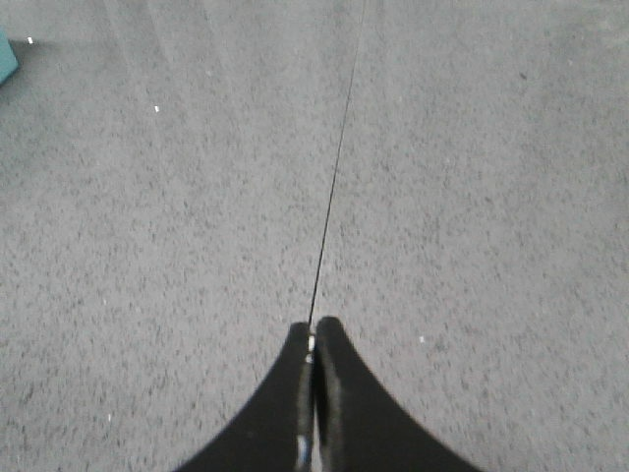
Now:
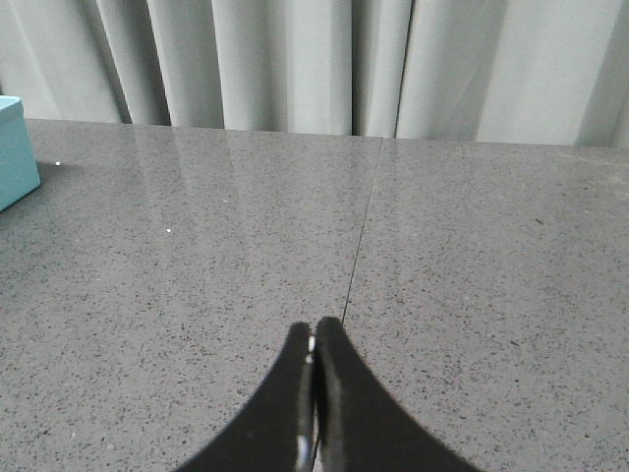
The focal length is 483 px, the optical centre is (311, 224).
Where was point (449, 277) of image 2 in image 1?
[432, 141]
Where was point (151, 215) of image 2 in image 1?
[137, 93]
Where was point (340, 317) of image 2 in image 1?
[330, 186]
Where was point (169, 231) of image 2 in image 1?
[157, 109]
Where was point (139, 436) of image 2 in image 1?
[162, 298]
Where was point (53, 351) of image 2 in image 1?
[71, 232]
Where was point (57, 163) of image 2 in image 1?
[29, 40]
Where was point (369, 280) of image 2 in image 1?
[355, 149]
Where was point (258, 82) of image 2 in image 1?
out of view
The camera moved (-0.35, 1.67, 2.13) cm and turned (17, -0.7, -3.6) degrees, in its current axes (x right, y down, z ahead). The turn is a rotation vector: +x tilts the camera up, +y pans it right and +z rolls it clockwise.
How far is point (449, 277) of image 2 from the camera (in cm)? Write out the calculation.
Same point in image 1: (432, 141)
Lens distortion: small
With the camera's turn undone = (432, 141) rotated by (-17, 0.7, 3.6) degrees = (438, 293)
Disparity in y = 293 - 277 = 16 px
Pixels from centre = 293 - 224 = 69 px
Depth = (focal length × move down - pixels from centre × move ahead) / disparity = (483 × 1.67 - 69 × 2.13) / 16 = (806.61 - 146.97) / 16 = 659.64 / 16 = 41.2 cm
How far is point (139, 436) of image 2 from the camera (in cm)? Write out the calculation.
Same point in image 1: (162, 298)
Lens distortion: small
With the camera's turn undone = (162, 298) rotated by (-17, 0.7, 3.6) degrees = (145, 445)
Disparity in y = 445 - 436 = 9 px, too small to triangulate
Depth ≈ 29.5 cm
